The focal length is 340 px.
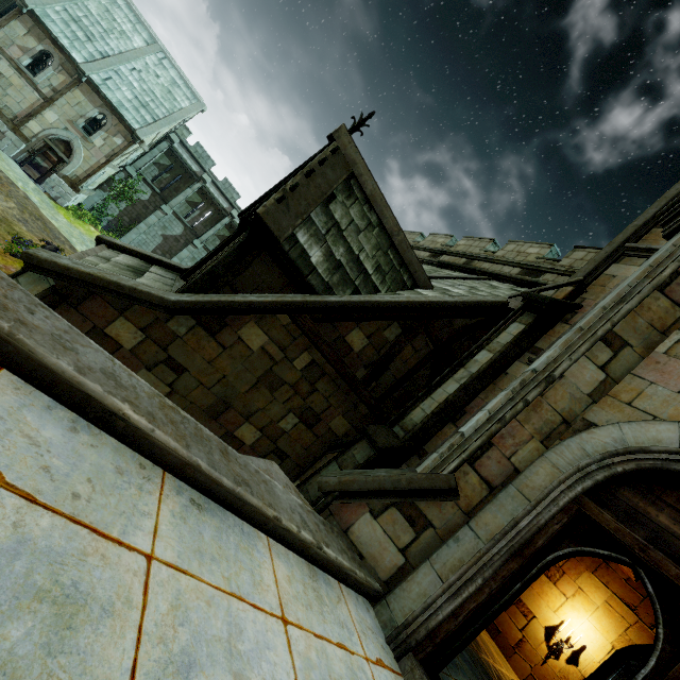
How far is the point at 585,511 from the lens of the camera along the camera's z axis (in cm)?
380

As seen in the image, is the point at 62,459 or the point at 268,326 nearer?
the point at 62,459

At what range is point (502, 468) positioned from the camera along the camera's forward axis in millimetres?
4500

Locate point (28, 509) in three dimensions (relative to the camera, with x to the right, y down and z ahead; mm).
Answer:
(-1544, 839, 1684)

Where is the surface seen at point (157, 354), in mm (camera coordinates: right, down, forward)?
(-3561, 280, 6645)

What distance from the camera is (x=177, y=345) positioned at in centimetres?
673

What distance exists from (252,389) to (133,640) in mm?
6037

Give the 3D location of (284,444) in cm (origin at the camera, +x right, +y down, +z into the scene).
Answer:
(-138, 259, 841)

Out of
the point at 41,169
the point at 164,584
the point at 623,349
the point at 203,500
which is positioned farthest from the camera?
the point at 41,169

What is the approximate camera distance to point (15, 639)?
51.4 inches

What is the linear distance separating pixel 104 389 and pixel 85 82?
30.6 meters

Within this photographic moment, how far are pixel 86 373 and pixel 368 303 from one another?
5.86 m

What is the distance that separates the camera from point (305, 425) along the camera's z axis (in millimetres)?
8445

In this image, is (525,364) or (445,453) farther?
(525,364)

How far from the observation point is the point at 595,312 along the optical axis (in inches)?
195

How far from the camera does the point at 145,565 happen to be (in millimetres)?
2006

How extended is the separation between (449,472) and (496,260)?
12182mm

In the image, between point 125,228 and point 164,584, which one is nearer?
point 164,584

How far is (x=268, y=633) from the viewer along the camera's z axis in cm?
245

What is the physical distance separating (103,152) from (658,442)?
32.2 m

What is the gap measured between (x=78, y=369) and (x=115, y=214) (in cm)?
3369

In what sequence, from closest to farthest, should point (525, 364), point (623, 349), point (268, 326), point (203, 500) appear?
point (203, 500), point (623, 349), point (268, 326), point (525, 364)

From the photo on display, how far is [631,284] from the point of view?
4.98 meters
